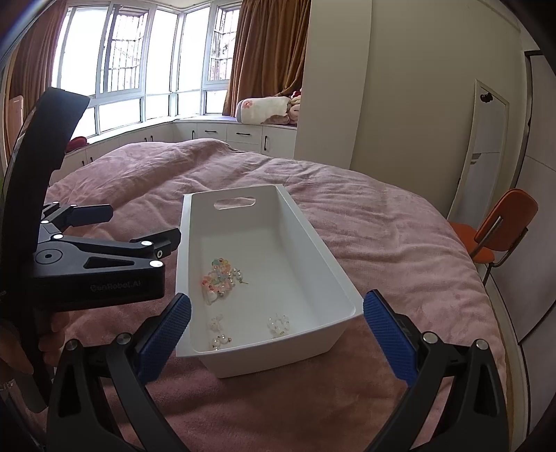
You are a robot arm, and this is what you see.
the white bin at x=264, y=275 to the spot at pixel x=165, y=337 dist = 27.1cm
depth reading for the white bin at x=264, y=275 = 34.8cm
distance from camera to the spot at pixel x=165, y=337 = 8.0cm
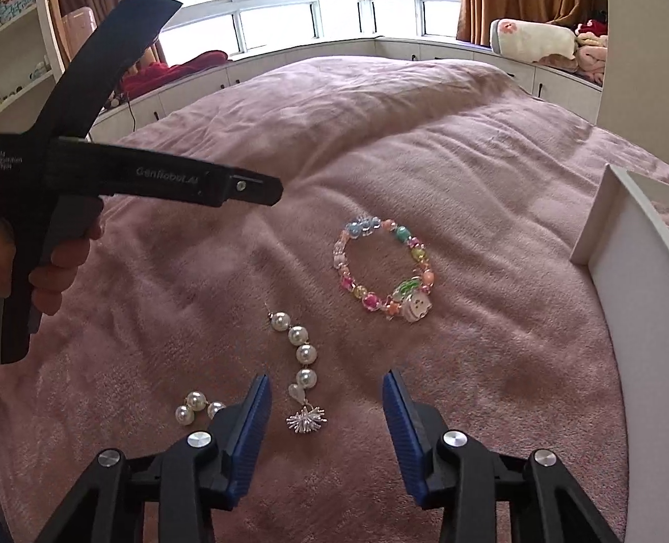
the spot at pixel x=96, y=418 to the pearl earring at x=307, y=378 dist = 14.5cm
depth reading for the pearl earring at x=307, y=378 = 16.3cm
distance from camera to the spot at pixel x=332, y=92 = 42.7cm
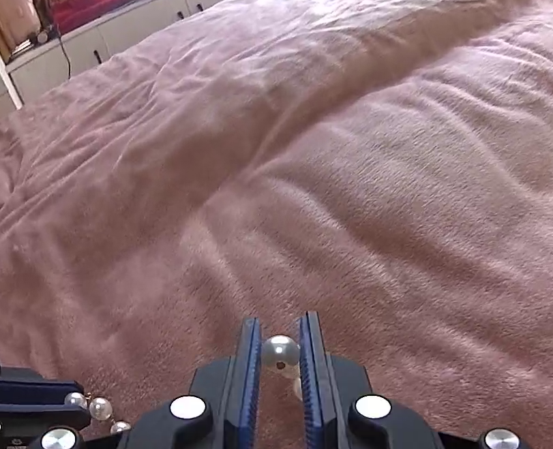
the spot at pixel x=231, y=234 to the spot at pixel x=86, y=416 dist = 14.8cm
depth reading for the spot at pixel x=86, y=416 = 16.8cm
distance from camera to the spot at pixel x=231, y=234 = 27.4cm
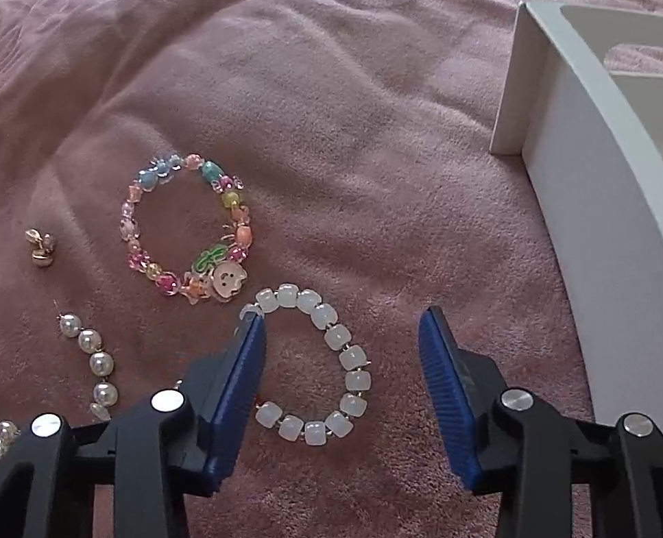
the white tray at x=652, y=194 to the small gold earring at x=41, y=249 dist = 27.3cm
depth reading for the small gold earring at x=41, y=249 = 19.5cm
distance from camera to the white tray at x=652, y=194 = 9.2cm
